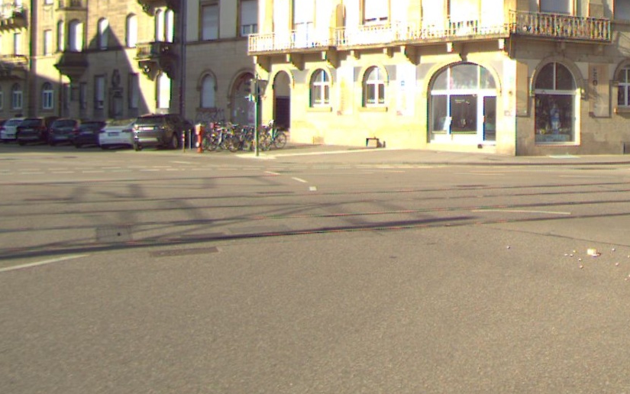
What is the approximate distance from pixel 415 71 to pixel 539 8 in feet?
20.8

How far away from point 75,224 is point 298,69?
97.6 ft

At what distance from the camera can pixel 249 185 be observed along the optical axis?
14.3 metres

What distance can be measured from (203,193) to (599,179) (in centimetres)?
759

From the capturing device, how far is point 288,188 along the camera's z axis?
1311 cm

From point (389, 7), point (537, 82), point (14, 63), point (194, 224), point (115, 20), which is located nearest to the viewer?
point (194, 224)

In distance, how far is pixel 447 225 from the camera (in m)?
8.79

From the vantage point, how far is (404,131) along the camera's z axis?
109 feet

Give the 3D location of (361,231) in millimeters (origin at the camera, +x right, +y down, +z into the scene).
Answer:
(529, 369, 8498)

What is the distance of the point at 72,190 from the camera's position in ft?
44.1

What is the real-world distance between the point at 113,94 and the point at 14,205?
4250 centimetres

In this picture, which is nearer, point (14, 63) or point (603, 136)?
point (603, 136)

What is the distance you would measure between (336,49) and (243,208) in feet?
87.2

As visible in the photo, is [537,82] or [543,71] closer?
[537,82]

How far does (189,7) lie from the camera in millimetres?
44778

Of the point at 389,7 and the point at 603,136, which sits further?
the point at 389,7

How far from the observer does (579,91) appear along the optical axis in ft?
98.8

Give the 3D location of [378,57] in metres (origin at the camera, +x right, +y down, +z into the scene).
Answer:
(2.88, -6.10, 34.21)

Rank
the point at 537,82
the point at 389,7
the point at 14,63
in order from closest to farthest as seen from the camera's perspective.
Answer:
the point at 537,82 < the point at 389,7 < the point at 14,63

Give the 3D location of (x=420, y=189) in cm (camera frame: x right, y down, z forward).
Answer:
(179, -10, 1274)

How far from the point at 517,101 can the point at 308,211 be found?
2101 centimetres

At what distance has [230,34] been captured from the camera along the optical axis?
42078 mm

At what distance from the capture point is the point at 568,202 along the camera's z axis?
35.5ft
